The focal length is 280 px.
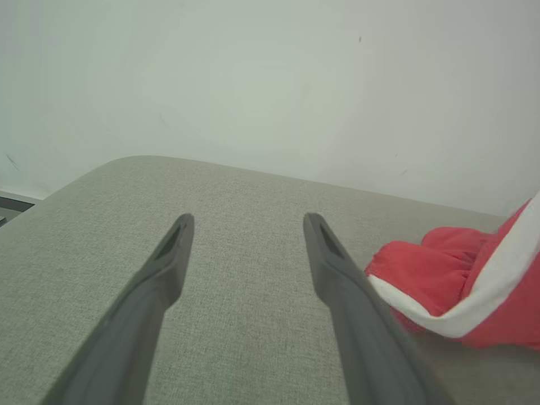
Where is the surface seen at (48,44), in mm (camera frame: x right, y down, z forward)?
(-505, -362, 559)

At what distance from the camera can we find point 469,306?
0.184 m

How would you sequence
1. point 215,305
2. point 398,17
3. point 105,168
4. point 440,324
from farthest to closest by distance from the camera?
point 398,17
point 105,168
point 215,305
point 440,324

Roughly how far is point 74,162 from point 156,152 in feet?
0.802

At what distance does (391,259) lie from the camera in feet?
0.749

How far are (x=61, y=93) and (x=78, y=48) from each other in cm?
12.1

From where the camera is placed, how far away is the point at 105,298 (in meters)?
0.218

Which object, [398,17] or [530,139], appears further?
[530,139]

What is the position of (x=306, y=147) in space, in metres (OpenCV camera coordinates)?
(0.084, -0.126, 0.633)

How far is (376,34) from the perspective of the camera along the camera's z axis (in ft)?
1.725

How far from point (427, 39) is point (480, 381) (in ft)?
1.836

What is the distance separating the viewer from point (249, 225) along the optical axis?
0.327m

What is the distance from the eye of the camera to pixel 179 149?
0.653 metres

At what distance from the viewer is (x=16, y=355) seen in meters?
0.169

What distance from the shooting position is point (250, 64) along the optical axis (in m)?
0.560

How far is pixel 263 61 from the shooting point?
1.821 feet

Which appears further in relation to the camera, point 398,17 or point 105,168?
point 398,17

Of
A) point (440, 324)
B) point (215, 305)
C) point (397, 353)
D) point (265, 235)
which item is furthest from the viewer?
point (265, 235)

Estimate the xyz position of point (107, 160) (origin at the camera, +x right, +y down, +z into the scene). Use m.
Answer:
(-0.423, -0.111, 0.677)

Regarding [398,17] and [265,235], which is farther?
[398,17]

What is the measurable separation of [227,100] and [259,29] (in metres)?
0.153

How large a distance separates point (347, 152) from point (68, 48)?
0.674 meters

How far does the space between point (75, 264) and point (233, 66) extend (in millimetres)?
481
